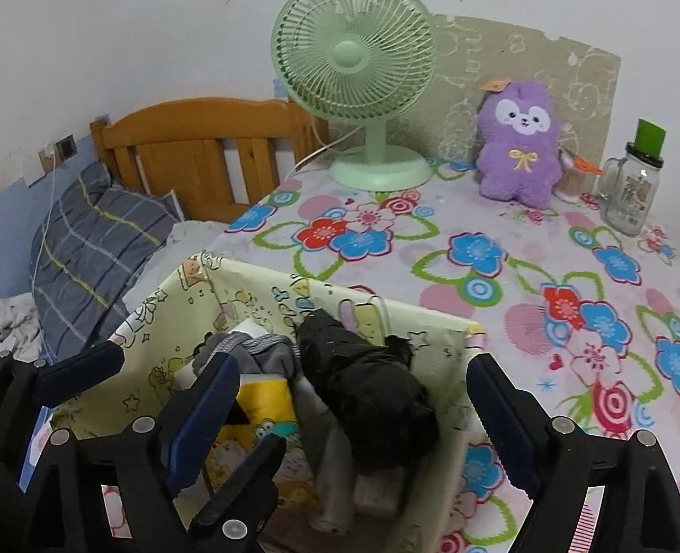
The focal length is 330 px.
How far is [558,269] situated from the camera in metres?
0.33

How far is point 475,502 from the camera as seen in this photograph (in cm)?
16.3

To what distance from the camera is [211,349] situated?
168 mm

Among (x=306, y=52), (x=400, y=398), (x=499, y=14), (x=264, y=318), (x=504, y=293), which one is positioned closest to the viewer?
(x=400, y=398)

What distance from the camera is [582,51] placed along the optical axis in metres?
0.34

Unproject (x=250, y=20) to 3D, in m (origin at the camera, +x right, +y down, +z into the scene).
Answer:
(-0.199, -0.543, 0.521)

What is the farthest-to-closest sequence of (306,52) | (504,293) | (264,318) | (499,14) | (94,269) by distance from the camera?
(94,269)
(499,14)
(306,52)
(504,293)
(264,318)

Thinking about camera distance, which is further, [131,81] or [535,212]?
[131,81]

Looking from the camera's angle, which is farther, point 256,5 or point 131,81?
point 131,81

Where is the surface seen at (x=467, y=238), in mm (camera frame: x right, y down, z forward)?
(156, -47, 379)

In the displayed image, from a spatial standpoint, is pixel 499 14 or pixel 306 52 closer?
pixel 306 52

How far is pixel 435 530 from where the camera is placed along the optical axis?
0.09 m

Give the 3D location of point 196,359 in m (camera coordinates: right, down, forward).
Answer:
(-0.081, 0.047, 0.168)

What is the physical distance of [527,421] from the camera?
0.07 metres

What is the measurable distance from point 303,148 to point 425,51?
1.227 feet

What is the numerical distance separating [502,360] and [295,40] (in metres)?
0.43

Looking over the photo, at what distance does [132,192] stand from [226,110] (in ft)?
1.54

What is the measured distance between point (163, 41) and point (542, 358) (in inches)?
40.05

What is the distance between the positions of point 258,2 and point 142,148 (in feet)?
1.99

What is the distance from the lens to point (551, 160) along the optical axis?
1.313 ft

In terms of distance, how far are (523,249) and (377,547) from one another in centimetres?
35.6

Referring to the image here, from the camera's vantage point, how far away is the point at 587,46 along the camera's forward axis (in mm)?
327

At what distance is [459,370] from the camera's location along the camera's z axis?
14.7cm
